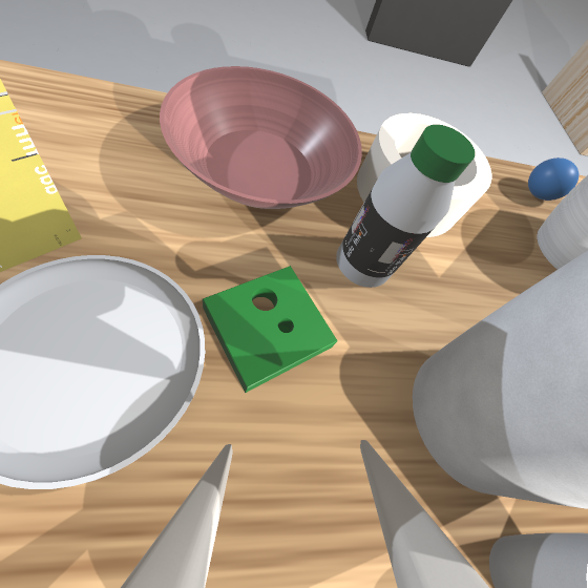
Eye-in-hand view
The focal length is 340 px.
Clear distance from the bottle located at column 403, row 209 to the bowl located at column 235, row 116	2 centimetres
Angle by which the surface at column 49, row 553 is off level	0°
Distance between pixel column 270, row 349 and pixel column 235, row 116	22 centimetres
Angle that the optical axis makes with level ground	59°
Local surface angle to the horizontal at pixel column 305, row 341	0°
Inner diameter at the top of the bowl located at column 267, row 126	15 centimetres
